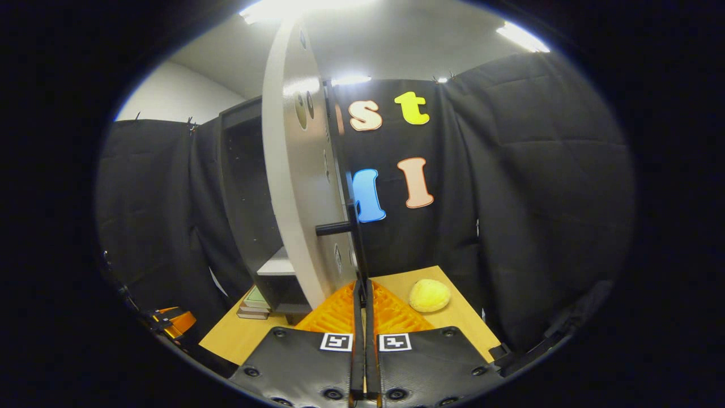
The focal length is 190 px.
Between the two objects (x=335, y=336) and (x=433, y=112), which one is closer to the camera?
(x=335, y=336)

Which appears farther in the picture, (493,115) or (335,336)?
(493,115)

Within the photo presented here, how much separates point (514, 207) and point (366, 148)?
2.827ft

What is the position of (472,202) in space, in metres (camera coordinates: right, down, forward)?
(0.625, -0.041, 0.914)

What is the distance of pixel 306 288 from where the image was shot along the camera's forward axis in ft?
0.315

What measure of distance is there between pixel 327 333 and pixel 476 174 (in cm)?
105.7

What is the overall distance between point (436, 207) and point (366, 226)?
1.429ft

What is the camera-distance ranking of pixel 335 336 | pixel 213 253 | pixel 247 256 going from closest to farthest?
pixel 335 336, pixel 247 256, pixel 213 253

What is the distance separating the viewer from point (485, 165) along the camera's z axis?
0.792 metres

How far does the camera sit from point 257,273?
1.618ft

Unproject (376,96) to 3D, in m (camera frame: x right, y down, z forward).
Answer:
(0.079, -0.779, 0.916)

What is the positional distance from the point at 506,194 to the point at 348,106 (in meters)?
1.015

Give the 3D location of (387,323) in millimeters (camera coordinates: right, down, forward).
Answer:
(12, 65, 74)

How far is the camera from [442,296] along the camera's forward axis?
0.594m

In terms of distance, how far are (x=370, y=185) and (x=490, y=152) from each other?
0.693 meters

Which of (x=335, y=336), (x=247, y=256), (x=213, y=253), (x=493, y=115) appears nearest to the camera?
(x=335, y=336)

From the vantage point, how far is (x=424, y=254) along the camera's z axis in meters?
1.049

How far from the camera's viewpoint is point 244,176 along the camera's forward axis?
0.521 metres

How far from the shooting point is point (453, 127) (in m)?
0.916

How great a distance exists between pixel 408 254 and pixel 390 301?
100.4cm

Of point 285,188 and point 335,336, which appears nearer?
point 335,336

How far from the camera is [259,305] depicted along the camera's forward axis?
0.604m

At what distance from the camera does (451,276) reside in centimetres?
103.5
